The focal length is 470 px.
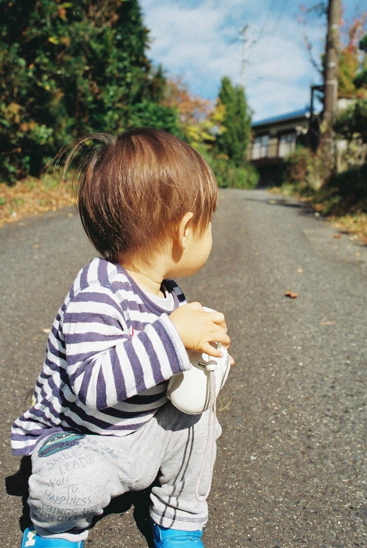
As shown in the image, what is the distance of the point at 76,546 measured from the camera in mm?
1367

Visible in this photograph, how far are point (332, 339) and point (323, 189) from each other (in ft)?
24.7

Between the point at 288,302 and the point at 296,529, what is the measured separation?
2233 mm

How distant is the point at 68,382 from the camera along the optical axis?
1.43 meters

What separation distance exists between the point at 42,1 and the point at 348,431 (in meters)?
7.56

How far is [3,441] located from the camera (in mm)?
1946

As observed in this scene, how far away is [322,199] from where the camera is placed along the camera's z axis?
30.1 ft

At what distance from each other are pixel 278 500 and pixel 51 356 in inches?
37.3

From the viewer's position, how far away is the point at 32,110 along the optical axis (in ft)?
24.3

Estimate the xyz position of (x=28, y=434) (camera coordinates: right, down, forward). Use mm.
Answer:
(-485, 505, 1498)

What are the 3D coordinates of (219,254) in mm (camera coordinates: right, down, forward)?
(389, -214, 5032)

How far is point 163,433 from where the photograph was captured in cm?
144

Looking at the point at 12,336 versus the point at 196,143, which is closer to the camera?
the point at 12,336

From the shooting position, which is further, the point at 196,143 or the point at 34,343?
the point at 196,143

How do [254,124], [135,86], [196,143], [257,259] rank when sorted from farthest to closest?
1. [254,124]
2. [196,143]
3. [135,86]
4. [257,259]

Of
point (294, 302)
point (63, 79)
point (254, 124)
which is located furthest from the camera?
point (254, 124)

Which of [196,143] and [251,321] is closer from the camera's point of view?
[251,321]

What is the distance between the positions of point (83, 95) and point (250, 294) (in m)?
5.76

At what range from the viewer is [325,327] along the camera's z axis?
3.21 metres

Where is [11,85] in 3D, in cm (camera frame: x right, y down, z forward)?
(-243, -267, 662)

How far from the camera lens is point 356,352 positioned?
285cm

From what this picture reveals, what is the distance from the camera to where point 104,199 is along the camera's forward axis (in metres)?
1.39

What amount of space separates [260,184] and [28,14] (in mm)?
26586
